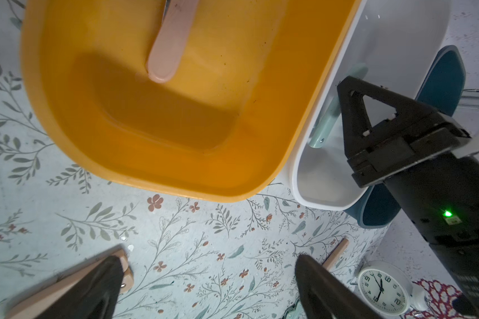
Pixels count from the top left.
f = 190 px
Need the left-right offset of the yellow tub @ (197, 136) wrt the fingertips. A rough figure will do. Left: 15 millimetres
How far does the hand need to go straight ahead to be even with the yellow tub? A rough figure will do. About 107 millimetres
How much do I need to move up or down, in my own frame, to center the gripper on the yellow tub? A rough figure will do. Up: 25 millimetres
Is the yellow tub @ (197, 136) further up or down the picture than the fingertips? Up
